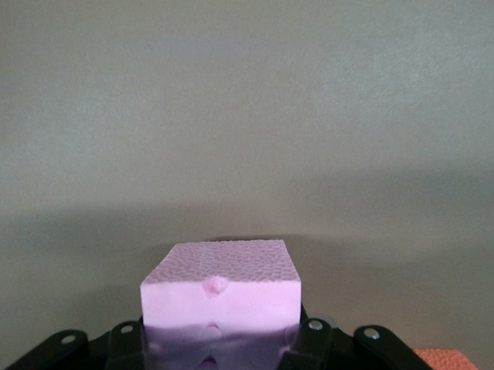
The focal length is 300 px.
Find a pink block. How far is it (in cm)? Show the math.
Pixel: (213, 292)
Edges: (143, 308), (300, 302)
Apparent size = √((300 - 143)² + (308 - 302)²) = 157 px
Physical size ≈ 5.9 cm
Depth = focal length · physical size / apparent size = 300 · 5.9 / 157 = 11.3 cm
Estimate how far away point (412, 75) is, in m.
0.177
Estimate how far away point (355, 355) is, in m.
0.102
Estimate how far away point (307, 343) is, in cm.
10.1
